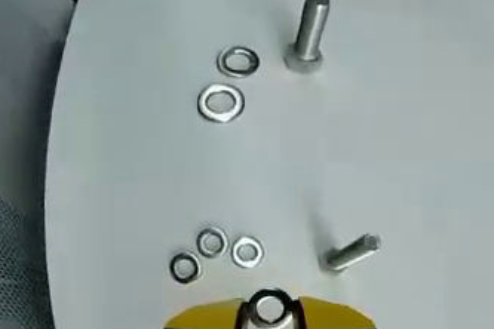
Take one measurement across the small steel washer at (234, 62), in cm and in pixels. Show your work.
Physical size: about 3.6 cm
Opposite edges: (217, 62), (258, 62)
Size in the image = 258 - 217 = 41 px
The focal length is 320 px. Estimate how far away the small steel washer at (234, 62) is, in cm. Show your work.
Depth = focal length * physical size / size in the image = 320 * 3.6 / 41 = 28.1 cm
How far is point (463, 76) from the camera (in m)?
0.288
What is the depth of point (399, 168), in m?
0.226
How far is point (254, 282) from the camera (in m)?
0.182
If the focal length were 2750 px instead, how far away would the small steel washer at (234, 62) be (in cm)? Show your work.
Depth = focal length * physical size / size in the image = 2750 * 3.6 / 41 = 241.5 cm
